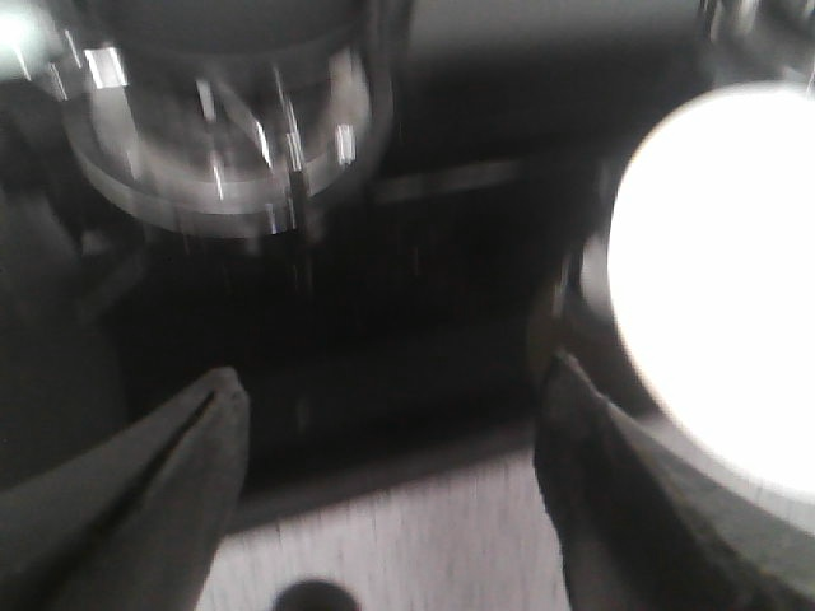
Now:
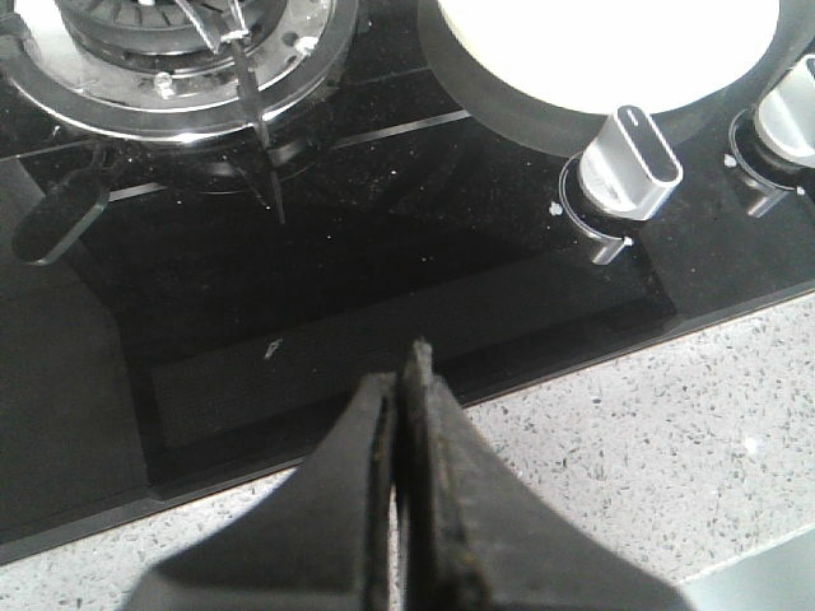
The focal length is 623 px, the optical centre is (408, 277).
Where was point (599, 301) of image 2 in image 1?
hidden
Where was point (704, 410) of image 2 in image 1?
hidden
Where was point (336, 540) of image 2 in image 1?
on the gripper
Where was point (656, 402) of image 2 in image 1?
hidden
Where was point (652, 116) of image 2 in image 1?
hidden
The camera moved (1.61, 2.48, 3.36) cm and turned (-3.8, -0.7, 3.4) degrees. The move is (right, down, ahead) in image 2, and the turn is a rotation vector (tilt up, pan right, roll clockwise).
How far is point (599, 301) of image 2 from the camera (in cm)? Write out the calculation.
Match in image 1: hidden, so can't triangulate
Depth by eye ≈ 27.0 cm
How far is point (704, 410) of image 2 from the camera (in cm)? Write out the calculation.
Match in image 1: hidden, so can't triangulate
Depth by eye ≈ 25.3 cm
